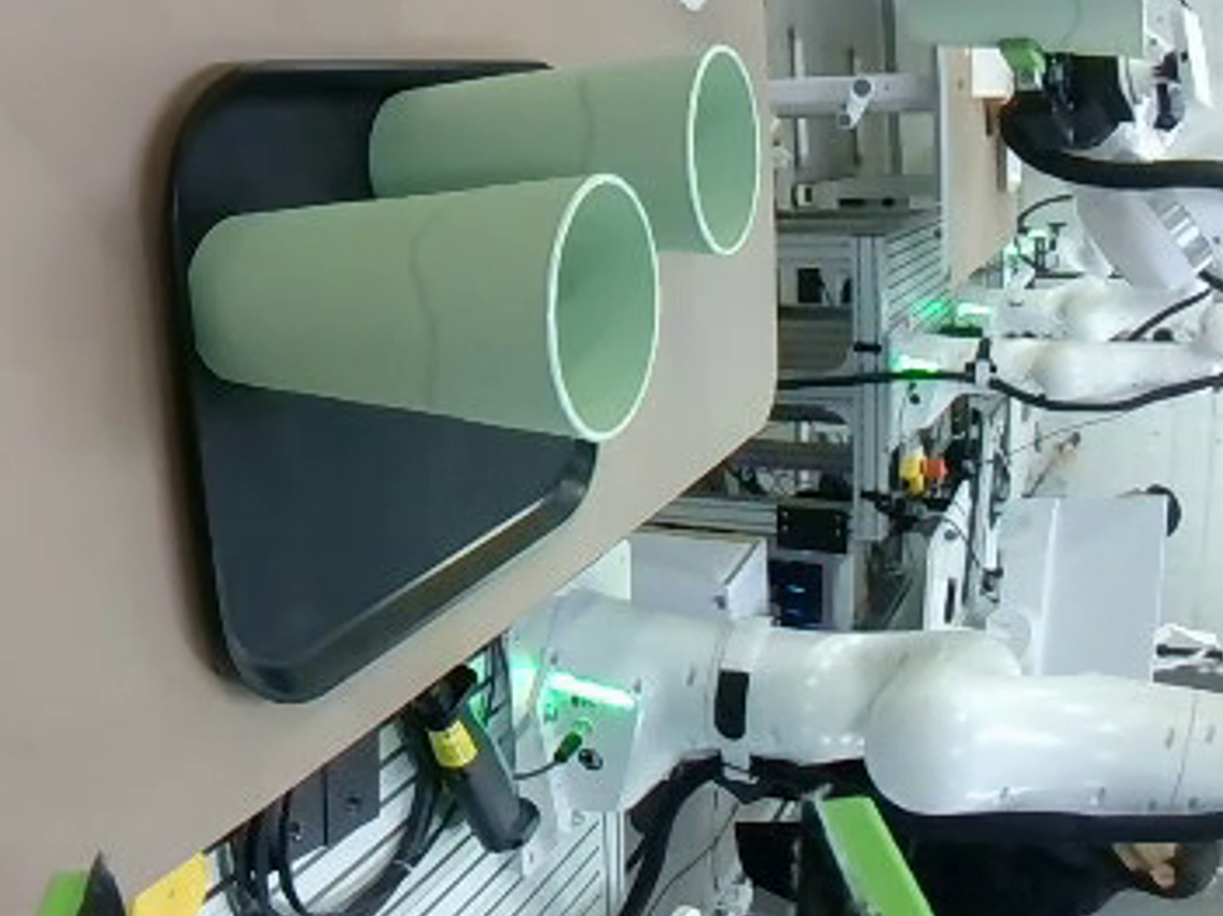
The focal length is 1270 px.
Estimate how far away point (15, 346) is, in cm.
39.3
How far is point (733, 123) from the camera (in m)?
0.533
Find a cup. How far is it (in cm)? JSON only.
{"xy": [674, 127], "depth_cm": 47.0}
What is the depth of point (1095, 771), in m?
0.829
